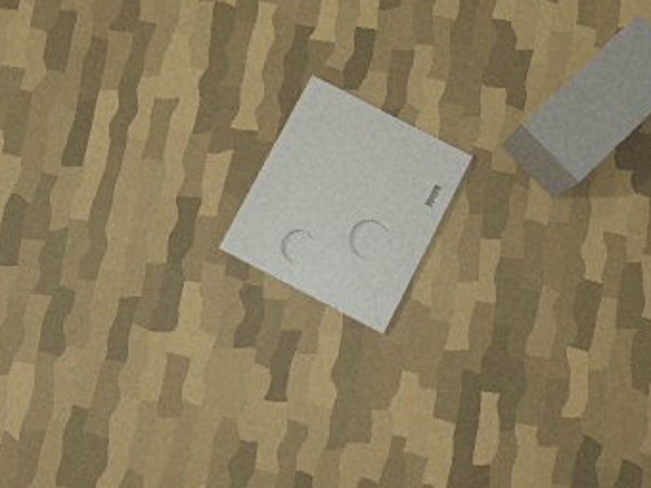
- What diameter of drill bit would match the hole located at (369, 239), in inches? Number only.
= 1.3
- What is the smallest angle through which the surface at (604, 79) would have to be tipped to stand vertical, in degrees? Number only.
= 90
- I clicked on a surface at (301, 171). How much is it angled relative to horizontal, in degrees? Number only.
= 0
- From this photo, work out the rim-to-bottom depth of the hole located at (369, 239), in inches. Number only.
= 0.2
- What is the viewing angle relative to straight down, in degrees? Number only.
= 8
